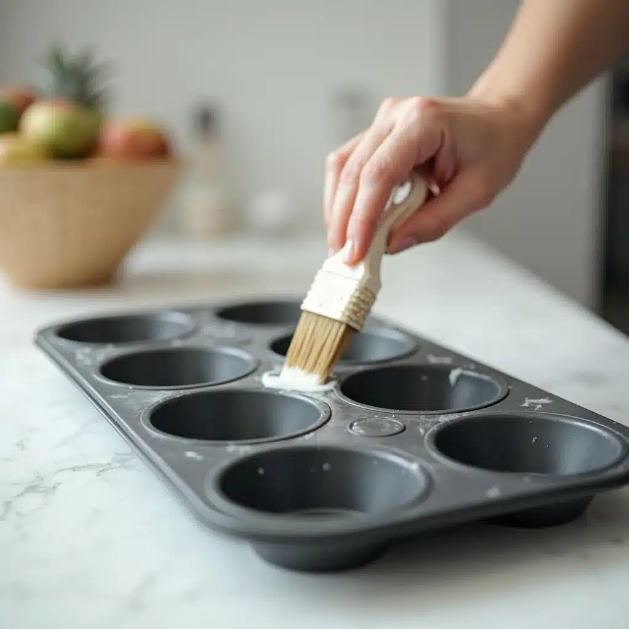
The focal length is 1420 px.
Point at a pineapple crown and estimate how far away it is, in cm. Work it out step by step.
Position in the image: (75, 77)
Endpoints: (44, 58), (106, 95)
Apparent span = sqrt((106 - 44)^2 + (95 - 58)^2) = 72 px
Physical span ≈ 7.7 cm
Depth = focal length * physical span / apparent span = 1420 * 7.7 / 72 = 151.9 cm
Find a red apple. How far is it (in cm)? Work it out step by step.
Position in the image: (132, 139)
Endpoints: (101, 137), (167, 142)
Apparent span = sqrt((167 - 101)^2 + (142 - 137)^2) = 66 px
Physical span ≈ 6.8 cm
Depth = focal length * physical span / apparent span = 1420 * 6.8 / 66 = 146.3 cm
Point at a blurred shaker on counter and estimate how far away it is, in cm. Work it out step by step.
Position in the image: (206, 182)
Endpoints: (204, 238), (208, 105)
Apparent span = sqrt((208 - 204)^2 + (238 - 105)^2) = 133 px
Physical span ≈ 16.7 cm
Depth = focal length * physical span / apparent span = 1420 * 16.7 / 133 = 178.3 cm
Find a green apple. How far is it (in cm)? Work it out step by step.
Position in the image: (62, 128)
Endpoints: (21, 118), (98, 136)
Apparent span = sqrt((98 - 21)^2 + (136 - 118)^2) = 79 px
Physical span ≈ 7.7 cm
Depth = focal length * physical span / apparent span = 1420 * 7.7 / 79 = 138.4 cm
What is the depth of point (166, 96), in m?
1.778
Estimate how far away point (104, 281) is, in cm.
146.0
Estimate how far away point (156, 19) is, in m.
1.751
